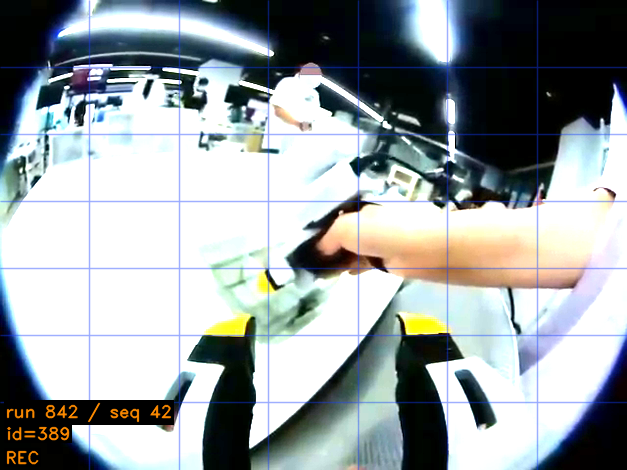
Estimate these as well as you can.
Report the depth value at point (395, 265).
153 millimetres
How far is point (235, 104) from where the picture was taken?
3120 millimetres
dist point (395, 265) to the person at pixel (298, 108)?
1626 millimetres
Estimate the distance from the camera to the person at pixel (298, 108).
1439 millimetres
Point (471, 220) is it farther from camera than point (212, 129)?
no
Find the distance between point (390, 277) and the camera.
436 millimetres
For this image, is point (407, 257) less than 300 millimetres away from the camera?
yes
